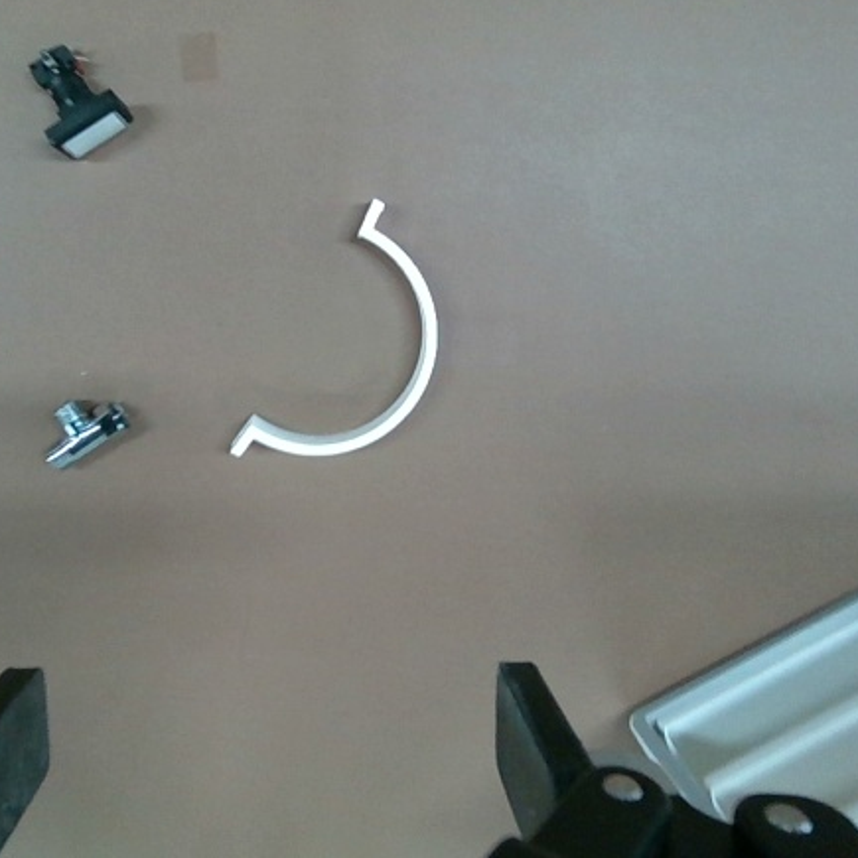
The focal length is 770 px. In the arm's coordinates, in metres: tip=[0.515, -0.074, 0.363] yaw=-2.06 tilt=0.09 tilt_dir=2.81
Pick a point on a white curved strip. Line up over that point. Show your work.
White curved strip: pixel (259, 432)
Going straight down, the gripper lands at: (300, 387)
Offset right in the image ≈ -0.028 m
Offset up in the image ≈ -0.028 m
Image right, in the arm's axes = (cos(yaw), sin(yaw)) = (cos(-2.06), sin(-2.06)) = (-0.470, -0.883)
Image up, in the arm's axes = (-sin(yaw), cos(yaw)) = (0.883, -0.470)
Move = offset right · image right + offset up · image up = -0.028 · (-0.470, -0.883) + (-0.028) · (0.883, -0.470) = (-0.012, 0.038) m
Goal = tip + move = (0.515, -0.074) + (-0.012, 0.038) = (0.503, -0.036) m
Distance to move = √((-0.012)² + 0.038²) = 0.040 m
Lined up to begin with (within 0.02 m)? 0.040 ≥ 0.02, so no
